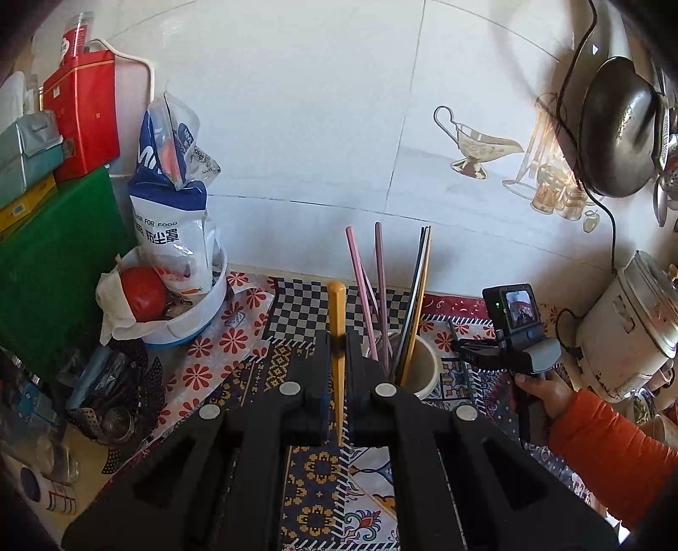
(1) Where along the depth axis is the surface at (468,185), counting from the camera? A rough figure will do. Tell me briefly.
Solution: Close to 30 centimeters.
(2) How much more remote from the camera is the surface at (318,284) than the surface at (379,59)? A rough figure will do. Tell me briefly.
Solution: Just about 20 centimeters.
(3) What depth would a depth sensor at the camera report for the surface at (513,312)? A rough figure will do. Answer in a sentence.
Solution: Its depth is about 26 centimeters.
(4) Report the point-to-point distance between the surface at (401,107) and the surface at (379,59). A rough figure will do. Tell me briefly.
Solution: Estimated: 6 centimeters.
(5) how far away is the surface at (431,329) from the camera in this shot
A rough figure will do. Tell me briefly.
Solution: Looks like 41 centimeters.
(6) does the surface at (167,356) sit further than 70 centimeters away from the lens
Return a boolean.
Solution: False
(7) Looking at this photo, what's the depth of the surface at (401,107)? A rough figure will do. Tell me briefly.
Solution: Maybe 24 centimeters.
